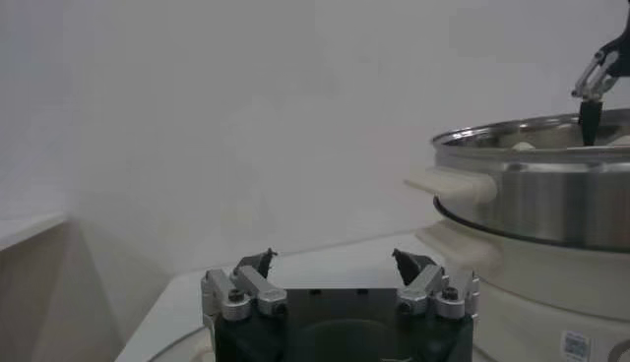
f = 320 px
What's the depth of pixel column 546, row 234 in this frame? Around 9.4 inches
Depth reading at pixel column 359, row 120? Around 25.1 inches
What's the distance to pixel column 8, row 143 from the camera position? Around 22.8 inches
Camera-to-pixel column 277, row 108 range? Around 24.2 inches
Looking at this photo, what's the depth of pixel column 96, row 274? Around 25.6 inches
